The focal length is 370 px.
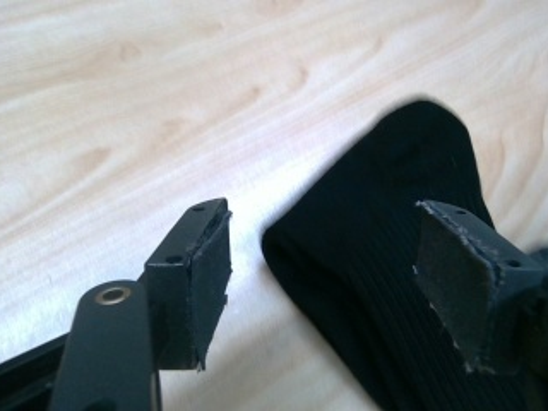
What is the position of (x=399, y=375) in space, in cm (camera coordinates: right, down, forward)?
(4.6, 6.2, 13.3)

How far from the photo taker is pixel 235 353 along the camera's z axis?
0.133 metres

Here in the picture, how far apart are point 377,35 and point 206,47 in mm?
113

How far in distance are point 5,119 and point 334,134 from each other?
0.156 meters

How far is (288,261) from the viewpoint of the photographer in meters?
0.152

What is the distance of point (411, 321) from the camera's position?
136 millimetres

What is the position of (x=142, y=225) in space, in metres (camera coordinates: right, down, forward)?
(-0.054, 0.008, 0.155)

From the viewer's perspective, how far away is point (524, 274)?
0.204 ft

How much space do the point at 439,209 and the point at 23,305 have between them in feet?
0.462

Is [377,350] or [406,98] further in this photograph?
[406,98]

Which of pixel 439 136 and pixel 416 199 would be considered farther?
pixel 439 136

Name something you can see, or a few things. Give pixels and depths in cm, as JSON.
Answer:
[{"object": "sock", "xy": [403, 172], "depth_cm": 18.1}]

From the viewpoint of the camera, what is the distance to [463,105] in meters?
0.217

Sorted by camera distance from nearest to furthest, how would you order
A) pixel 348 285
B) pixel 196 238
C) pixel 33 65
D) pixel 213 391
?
pixel 196 238, pixel 213 391, pixel 348 285, pixel 33 65

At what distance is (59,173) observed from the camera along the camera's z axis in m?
0.163

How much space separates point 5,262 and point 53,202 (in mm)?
28

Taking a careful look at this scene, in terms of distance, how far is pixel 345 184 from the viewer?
17.4 cm

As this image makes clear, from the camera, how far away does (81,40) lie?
20.8cm
